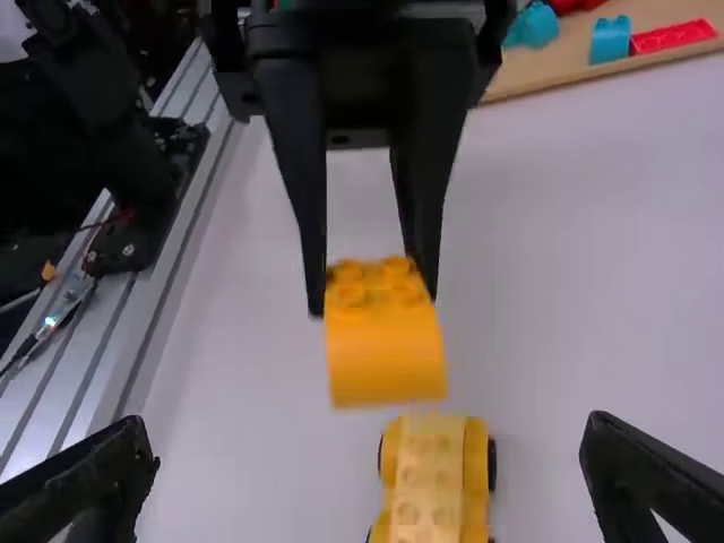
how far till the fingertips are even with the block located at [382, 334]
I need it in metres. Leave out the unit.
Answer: 0.030
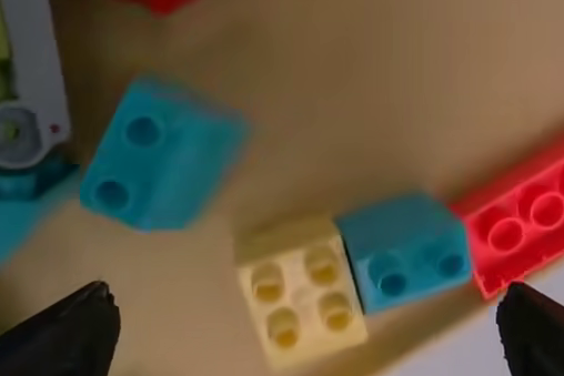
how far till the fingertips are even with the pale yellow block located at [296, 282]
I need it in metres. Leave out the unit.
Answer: 0.026
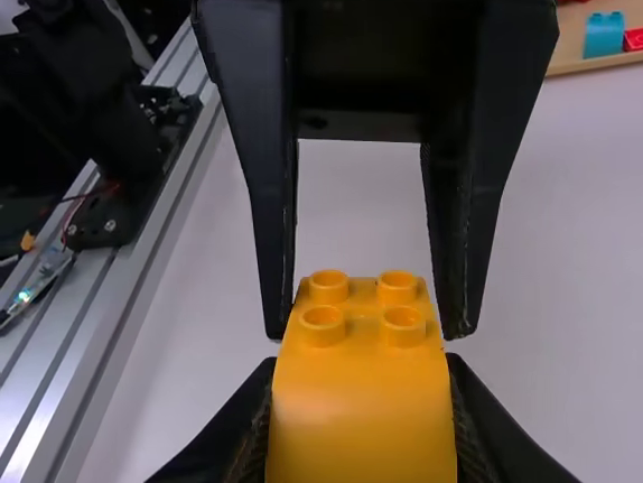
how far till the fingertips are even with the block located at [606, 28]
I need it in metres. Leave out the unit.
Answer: 0.373
